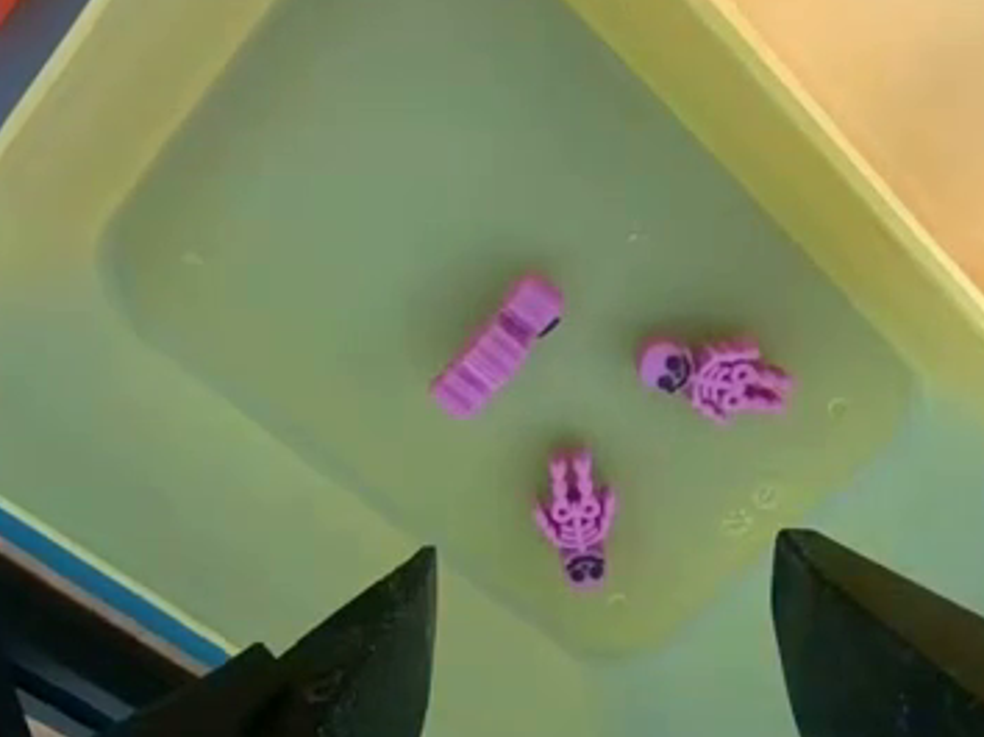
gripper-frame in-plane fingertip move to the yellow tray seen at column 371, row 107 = 1.4 in to the left and 2.1 in up
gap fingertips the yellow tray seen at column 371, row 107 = 4.5 in
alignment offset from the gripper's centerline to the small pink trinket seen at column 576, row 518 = 0.3 in to the right and 1.5 in down
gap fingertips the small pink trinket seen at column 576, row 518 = 3.9 in
